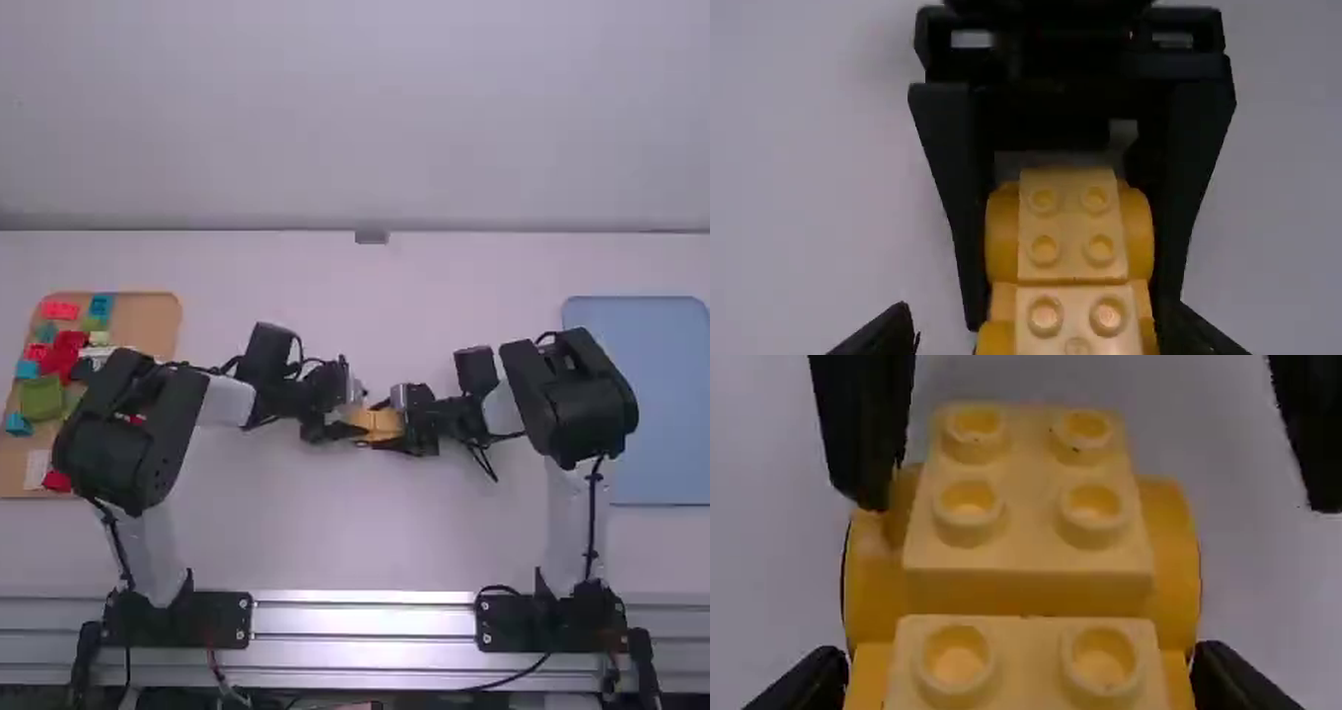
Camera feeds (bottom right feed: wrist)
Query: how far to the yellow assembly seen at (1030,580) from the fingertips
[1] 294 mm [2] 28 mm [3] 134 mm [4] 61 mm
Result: [2] 28 mm
